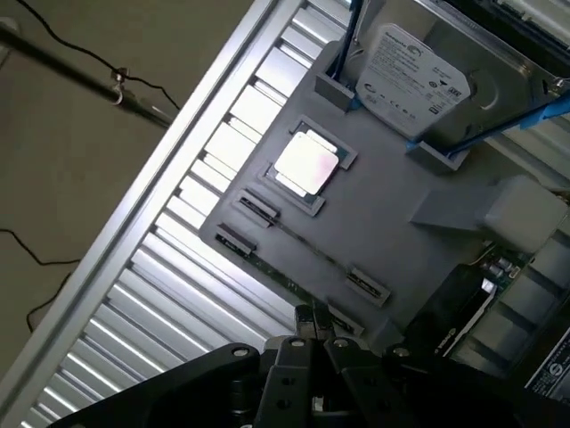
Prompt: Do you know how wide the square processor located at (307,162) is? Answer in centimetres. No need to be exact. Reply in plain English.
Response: The square processor located at (307,162): about 4cm.

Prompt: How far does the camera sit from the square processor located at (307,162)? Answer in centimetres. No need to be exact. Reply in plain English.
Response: 28cm from the camera.

